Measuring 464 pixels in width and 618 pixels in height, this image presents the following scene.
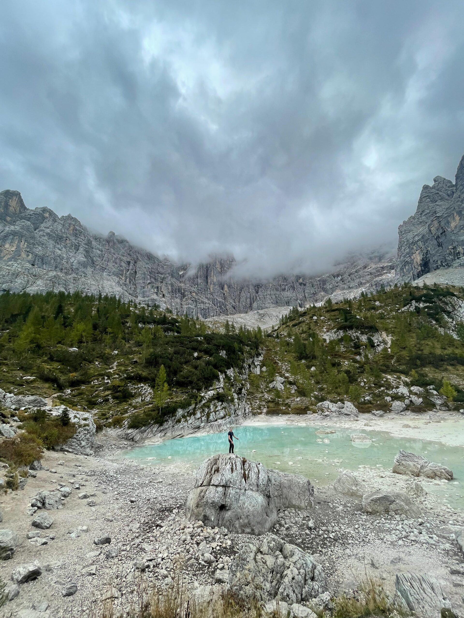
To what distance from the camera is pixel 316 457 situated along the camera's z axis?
28.3 metres

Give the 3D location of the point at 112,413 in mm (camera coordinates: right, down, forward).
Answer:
(-21788, 19145, 45375)

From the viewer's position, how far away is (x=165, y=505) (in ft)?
49.4

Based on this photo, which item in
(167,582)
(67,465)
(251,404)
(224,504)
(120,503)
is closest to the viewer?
(167,582)

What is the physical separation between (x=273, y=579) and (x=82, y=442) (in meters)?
29.9

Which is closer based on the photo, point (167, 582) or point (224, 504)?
point (167, 582)

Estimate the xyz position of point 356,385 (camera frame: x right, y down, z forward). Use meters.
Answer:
(38.41, 23.70, 76.88)

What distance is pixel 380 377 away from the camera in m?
76.9

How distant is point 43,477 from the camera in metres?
16.9

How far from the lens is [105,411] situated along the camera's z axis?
45.6 metres

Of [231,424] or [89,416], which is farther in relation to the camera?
[231,424]

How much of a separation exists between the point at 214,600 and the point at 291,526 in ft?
23.7

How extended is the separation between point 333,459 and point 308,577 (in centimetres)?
2191

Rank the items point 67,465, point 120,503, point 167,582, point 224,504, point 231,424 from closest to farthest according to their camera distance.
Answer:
point 167,582, point 224,504, point 120,503, point 67,465, point 231,424

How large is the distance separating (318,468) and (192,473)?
39.3ft

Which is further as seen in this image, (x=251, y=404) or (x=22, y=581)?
(x=251, y=404)

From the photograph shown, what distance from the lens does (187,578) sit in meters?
8.75

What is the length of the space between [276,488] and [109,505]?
10.1 metres

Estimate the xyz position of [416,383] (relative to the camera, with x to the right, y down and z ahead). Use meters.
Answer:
(51.81, 20.86, 69.88)

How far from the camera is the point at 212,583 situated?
28.0 ft

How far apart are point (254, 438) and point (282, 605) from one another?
38288 mm

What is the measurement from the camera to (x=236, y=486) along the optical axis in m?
13.5

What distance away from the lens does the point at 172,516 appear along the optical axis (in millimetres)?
13414
